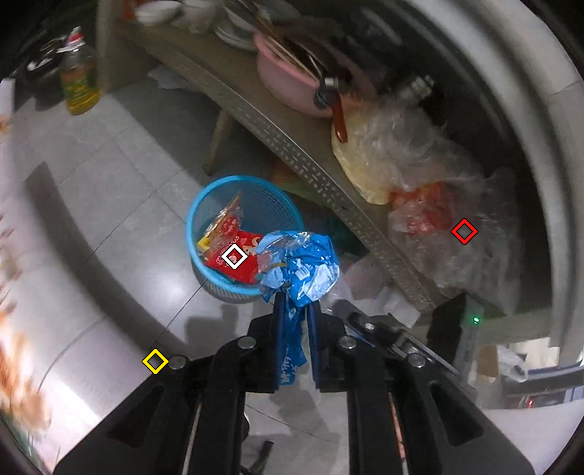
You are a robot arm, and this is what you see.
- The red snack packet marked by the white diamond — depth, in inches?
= 22.5
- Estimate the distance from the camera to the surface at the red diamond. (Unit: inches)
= 12.3
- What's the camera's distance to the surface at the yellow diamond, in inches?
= 18.0
